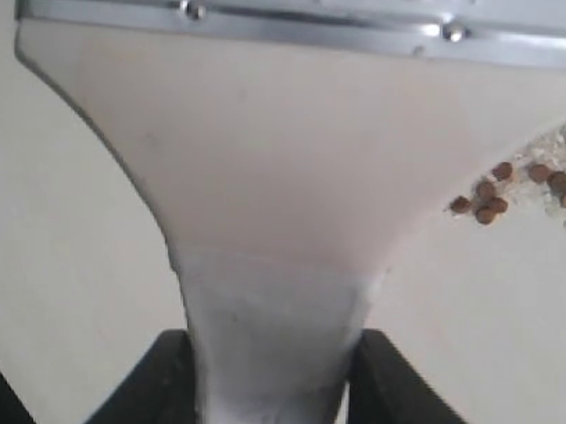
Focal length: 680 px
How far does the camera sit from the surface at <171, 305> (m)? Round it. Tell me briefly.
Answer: About 0.34 m.
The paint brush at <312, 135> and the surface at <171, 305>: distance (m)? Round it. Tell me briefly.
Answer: 0.26 m or so.
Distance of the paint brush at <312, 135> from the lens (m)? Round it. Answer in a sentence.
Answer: That's 0.09 m.
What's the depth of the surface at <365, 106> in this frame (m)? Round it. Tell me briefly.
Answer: Roughly 0.09 m.
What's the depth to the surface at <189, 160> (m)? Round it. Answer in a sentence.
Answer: The depth is 0.09 m.
